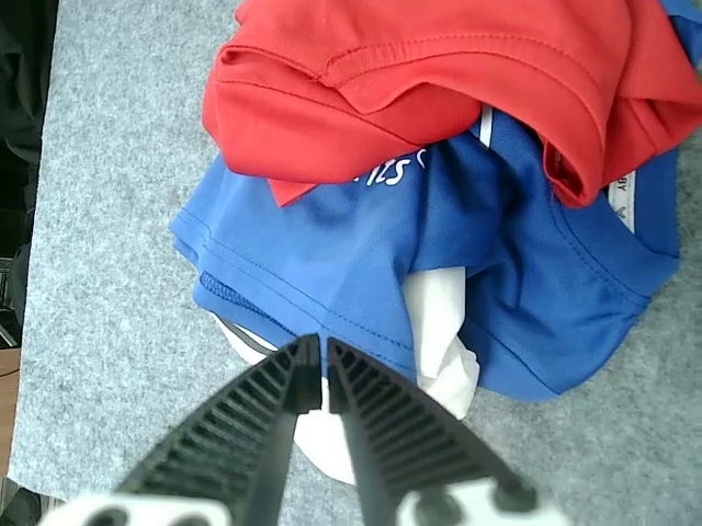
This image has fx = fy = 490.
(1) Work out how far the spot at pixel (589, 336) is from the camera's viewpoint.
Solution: 226 mm
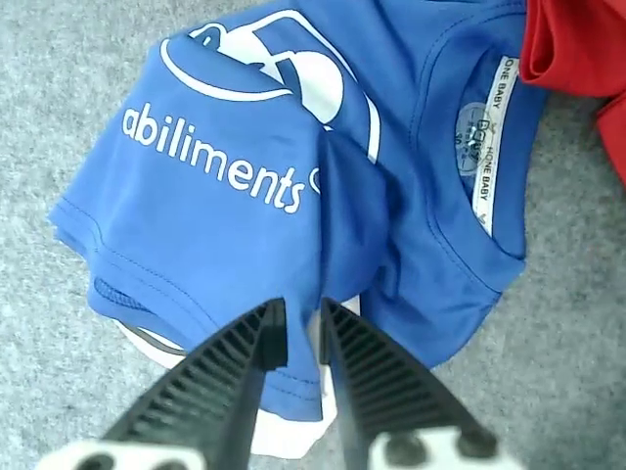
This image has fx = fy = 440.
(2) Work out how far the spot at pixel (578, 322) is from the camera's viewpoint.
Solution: 236 mm
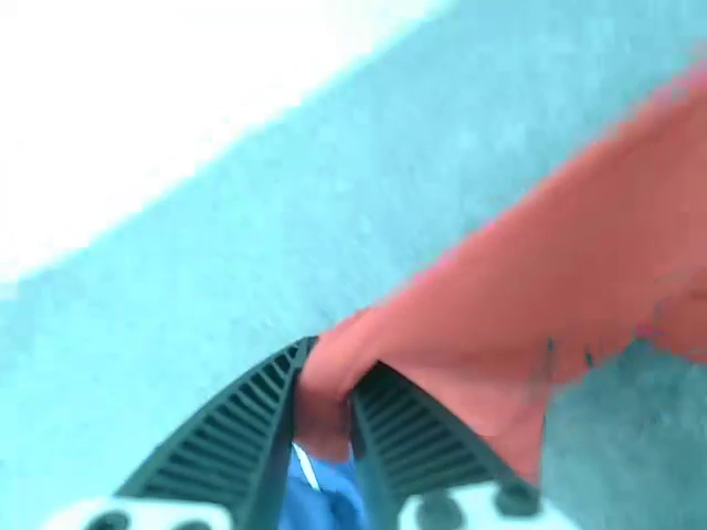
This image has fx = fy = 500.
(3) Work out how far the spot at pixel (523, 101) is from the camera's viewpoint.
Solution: 407 mm
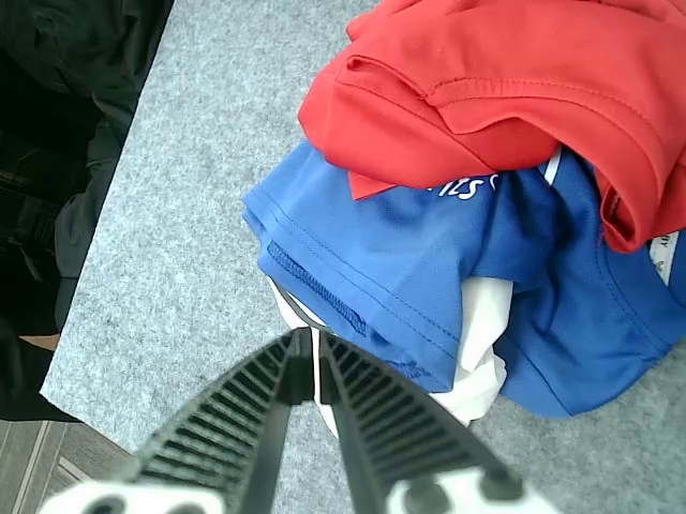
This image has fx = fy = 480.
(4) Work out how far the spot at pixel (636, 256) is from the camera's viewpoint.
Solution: 247 mm
